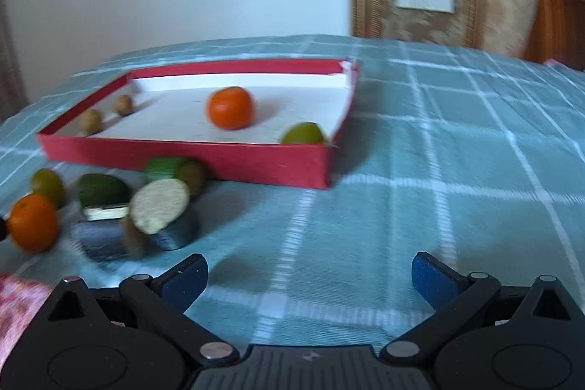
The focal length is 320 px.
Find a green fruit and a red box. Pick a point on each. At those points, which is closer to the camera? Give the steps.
Green fruit: at (305, 132), depth ≈ 21.3 cm
Red box: at (291, 90), depth ≈ 35.0 cm
Comparison: 21.3 < 35.0
Closer to the camera: green fruit
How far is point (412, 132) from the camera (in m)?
0.276
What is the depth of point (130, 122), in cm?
31.6
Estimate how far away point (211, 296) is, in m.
0.147
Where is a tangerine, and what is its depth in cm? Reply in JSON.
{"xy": [229, 106], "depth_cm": 27.0}
